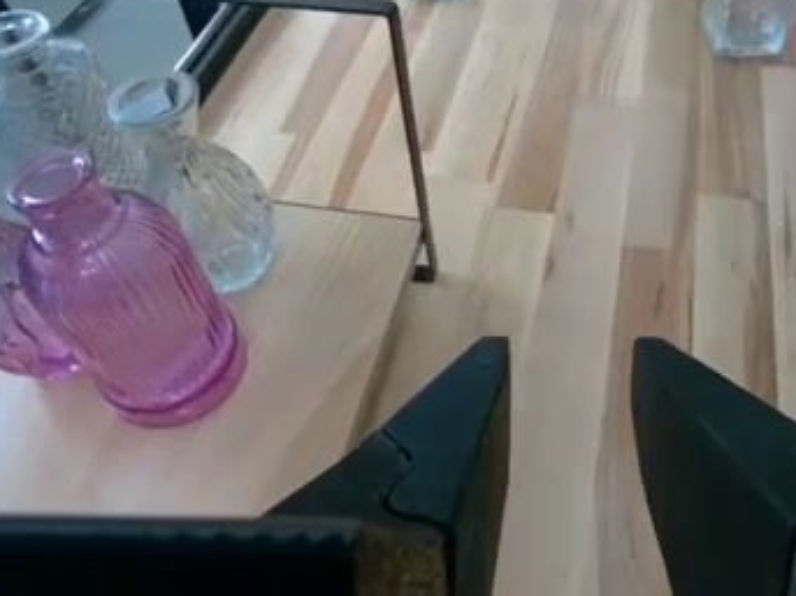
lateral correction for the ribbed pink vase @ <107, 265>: left
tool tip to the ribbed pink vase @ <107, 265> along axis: 16.3 cm
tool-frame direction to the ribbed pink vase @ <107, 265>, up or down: down
